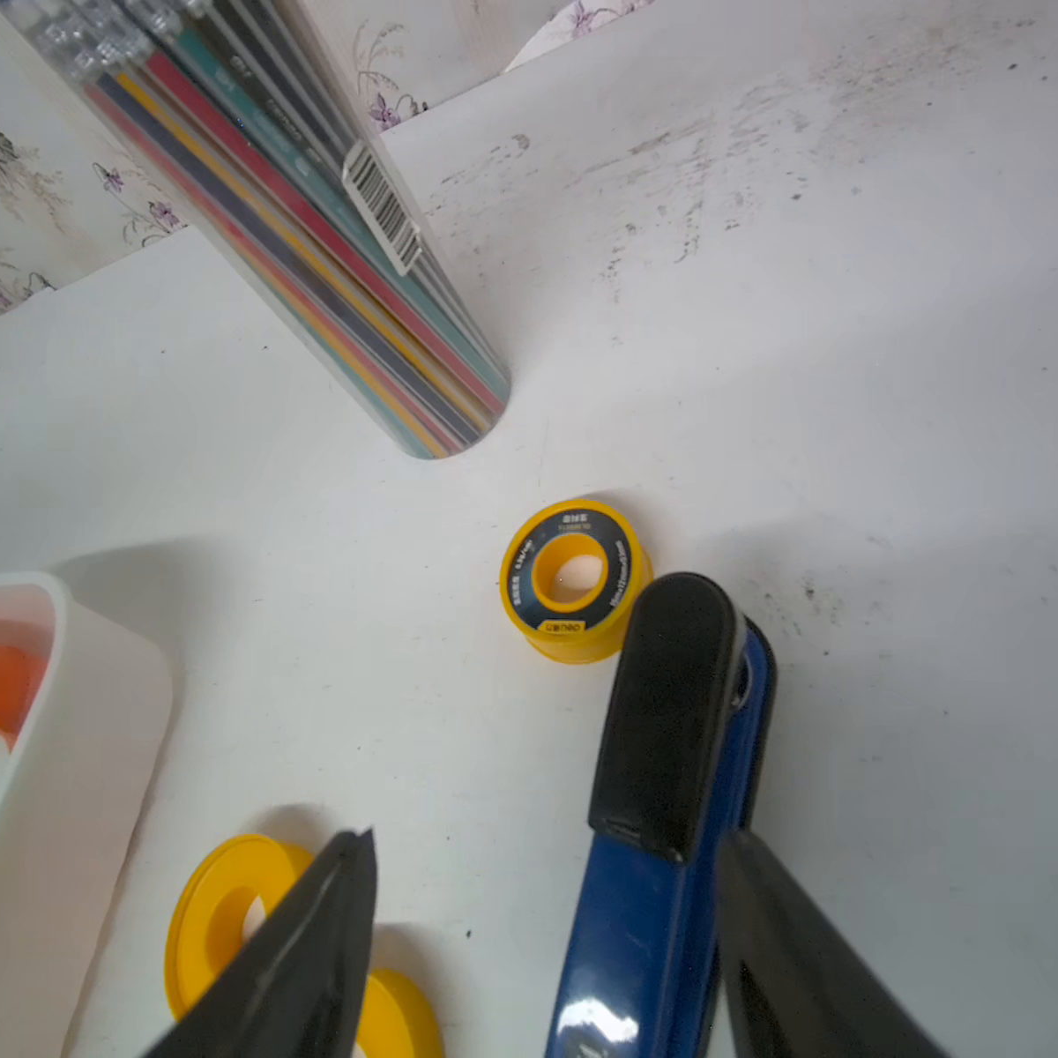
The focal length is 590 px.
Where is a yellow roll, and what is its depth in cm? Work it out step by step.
Position in the image: (576, 563)
Endpoints: (540, 651), (606, 504)
Apparent size = √((606 − 540)² + (651 − 504)²) = 161 px
Real size ≈ 5.6 cm
Depth = focal length × real size / apparent size = 590 × 5.6 / 161 = 20.5 cm
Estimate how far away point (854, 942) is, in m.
0.157
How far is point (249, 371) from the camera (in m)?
0.387
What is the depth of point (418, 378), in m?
0.250
